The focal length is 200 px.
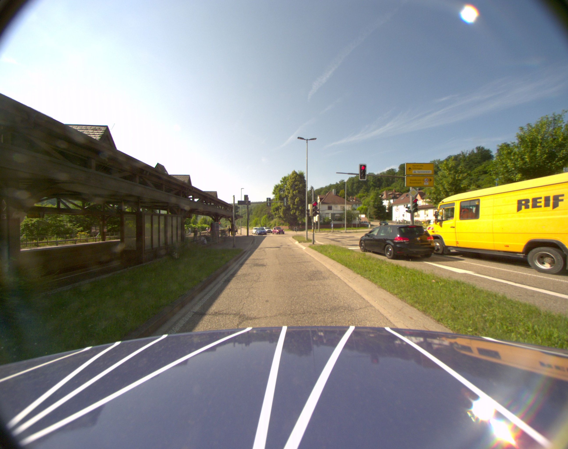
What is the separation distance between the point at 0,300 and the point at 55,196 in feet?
16.1

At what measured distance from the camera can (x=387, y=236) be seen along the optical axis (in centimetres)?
863

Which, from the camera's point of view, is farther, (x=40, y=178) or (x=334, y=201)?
(x=334, y=201)

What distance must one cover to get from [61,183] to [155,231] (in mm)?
4886

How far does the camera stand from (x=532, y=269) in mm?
5824

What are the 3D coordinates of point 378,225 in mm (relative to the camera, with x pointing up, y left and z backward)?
(285, -28075, -59630)

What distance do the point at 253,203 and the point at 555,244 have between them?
29075 mm

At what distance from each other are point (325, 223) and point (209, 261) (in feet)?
152

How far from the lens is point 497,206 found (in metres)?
6.77

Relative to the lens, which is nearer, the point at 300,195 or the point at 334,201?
the point at 300,195

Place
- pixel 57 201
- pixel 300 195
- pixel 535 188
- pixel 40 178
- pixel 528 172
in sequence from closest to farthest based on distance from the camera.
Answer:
pixel 40 178
pixel 535 188
pixel 57 201
pixel 528 172
pixel 300 195

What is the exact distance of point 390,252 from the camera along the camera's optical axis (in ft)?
26.9

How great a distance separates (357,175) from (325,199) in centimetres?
4743

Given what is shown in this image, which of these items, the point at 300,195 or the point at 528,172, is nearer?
the point at 528,172

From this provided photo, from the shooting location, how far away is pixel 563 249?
5164 millimetres

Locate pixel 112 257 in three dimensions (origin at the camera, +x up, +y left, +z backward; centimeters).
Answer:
(-233, 1292, -1497)

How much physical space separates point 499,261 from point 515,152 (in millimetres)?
10858

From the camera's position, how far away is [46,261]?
11.3m

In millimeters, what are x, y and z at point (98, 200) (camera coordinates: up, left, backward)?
(1017, 7129, -7597)

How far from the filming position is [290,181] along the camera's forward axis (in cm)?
5683

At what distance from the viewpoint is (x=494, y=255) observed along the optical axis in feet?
22.9

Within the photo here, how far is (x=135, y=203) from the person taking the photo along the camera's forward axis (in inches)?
354

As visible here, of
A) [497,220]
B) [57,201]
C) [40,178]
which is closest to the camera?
[40,178]
